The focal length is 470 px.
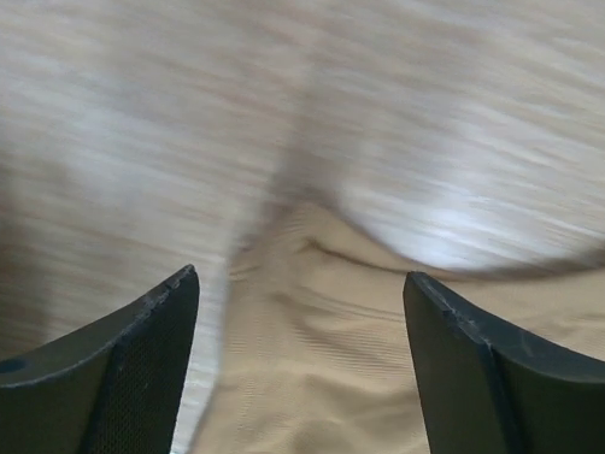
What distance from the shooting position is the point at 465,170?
193mm

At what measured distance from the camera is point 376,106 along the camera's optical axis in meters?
0.184

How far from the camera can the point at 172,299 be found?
0.392 feet

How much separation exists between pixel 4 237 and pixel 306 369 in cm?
14.3

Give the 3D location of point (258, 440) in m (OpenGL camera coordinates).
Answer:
(-0.022, -0.106, -0.236)

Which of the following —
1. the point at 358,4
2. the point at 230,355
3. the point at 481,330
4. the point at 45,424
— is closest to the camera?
the point at 45,424

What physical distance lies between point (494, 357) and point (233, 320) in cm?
15.0

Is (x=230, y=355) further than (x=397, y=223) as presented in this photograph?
Yes

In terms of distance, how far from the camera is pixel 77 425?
0.070 m

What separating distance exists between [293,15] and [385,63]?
0.039 m

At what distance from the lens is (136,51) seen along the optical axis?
0.579 ft

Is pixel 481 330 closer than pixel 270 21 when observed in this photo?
Yes

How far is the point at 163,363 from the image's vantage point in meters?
0.112

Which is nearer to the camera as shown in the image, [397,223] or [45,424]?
[45,424]

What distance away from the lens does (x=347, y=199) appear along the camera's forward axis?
7.73 inches

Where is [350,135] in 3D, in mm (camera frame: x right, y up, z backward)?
(19, 37, -188)

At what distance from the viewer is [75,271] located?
0.673 ft

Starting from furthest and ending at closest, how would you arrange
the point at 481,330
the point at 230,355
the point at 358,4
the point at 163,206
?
1. the point at 230,355
2. the point at 163,206
3. the point at 358,4
4. the point at 481,330

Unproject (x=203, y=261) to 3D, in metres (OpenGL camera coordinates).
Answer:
(-0.043, -0.015, -0.205)

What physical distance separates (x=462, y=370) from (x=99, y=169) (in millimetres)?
158

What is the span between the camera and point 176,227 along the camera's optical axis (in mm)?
199

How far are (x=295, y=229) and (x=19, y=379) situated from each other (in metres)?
0.140

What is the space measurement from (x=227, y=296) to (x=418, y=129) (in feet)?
0.355
